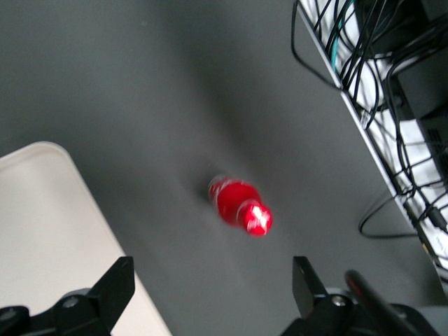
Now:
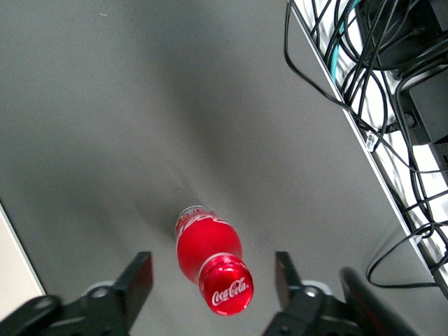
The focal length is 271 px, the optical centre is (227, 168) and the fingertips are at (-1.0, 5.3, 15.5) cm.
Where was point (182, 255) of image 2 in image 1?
[221, 206]
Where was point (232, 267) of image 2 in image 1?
[258, 208]
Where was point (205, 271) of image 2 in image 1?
[241, 210]
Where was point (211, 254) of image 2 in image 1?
[243, 201]
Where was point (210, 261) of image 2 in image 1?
[243, 204]
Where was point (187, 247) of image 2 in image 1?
[225, 199]
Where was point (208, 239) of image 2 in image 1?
[239, 192]
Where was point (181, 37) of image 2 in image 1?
[207, 37]
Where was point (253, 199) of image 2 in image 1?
[267, 169]
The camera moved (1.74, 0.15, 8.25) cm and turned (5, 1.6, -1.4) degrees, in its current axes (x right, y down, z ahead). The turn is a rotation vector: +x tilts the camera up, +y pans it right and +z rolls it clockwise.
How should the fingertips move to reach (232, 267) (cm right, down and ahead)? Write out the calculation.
Same point in image 1: (258, 208)
Lens distortion: small
With the camera's turn undone = (258, 208) rotated by (-5, -1.6, 1.4) degrees = (250, 233)
Shift in y = 233 − 267 = -34 px
Pixels from centre = 233 − 168 = 65 px
Depth = (focal length × move down − pixels from centre × move ahead) ÷ shift = (271 × 0.15 − 65 × 8.25) ÷ (-34) = (40.65 − 536.25) ÷ (-34) = -495.6 ÷ (-34) = 14.6 cm
Right of the camera = (x − centre x) × depth ÷ focal length = (232 − 227) × 14.6 ÷ 271 = 0.3 cm
Down from the camera = (y − centre y) × depth ÷ focal length = (267 − 168) × 14.6 ÷ 271 = 5.3 cm
From the fingertips = (right, down, depth) − fingertips = (0.3, 5.3, 14.6) − (-1.0, 5.3, 15.5) = (1.3, 0.0, -0.9) cm
Between the fingers? yes
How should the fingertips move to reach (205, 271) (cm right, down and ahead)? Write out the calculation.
Same point in image 1: (241, 210)
Lens distortion: small
With the camera's turn undone = (241, 210) rotated by (-5, -1.6, 1.4) degrees = (232, 235)
Shift in y = 235 − 271 = -36 px
Pixels from centre = 235 − 168 = 67 px
Depth = (focal length × move down − pixels from centre × move ahead) ÷ shift = (271 × 0.15 − 67 × 8.25) ÷ (-36) = (40.65 − 552.75) ÷ (-36) = -512.1 ÷ (-36) = 14.2 cm
Right of the camera = (x − centre x) × depth ÷ focal length = (205 − 227) × 14.2 ÷ 271 = -1.2 cm
Down from the camera = (y − centre y) × depth ÷ focal length = (271 − 168) × 14.2 ÷ 271 = 5.4 cm
From the fingertips = (right, down, depth) − fingertips = (-1.2, 5.4, 14.2) − (-1.0, 5.3, 15.5) = (-0.2, 0.1, -1.3) cm
Between the fingers? yes
